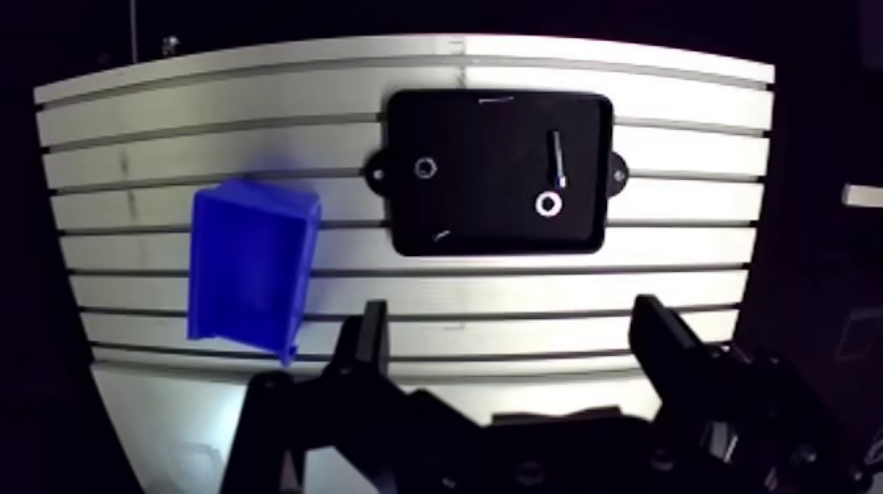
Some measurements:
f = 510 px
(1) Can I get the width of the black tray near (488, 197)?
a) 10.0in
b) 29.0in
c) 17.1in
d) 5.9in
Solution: d
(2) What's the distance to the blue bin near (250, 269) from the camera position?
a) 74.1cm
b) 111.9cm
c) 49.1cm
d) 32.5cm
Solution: c
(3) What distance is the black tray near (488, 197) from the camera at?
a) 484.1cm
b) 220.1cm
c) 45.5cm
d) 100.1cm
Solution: c
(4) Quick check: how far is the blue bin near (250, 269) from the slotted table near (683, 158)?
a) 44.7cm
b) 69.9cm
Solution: a
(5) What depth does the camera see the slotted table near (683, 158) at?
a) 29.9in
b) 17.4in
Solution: b
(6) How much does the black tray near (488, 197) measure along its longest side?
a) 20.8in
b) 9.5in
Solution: b
